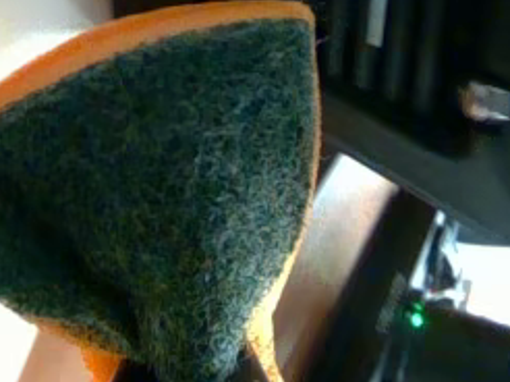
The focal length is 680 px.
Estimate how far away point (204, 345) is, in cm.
8.1
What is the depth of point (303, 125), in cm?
8.7
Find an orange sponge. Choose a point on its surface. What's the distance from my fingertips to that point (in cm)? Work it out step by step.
Where the fingertips would meet: at (189, 366), depth ≈ 9.5 cm
Orange sponge: at (131, 202), depth ≈ 8.2 cm
Forward = object depth - fingertip depth = 8.2 - 9.5 = -1.3 cm
Right of the fingertips ≈ -0.7 cm
Down from the fingertips ≈ -2.5 cm
Total distance = √(forward² + right² + down²) = √((-1.3)² + (-0.7)² + (-2.5)²) = 2.9 cm
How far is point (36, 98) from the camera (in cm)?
8.1
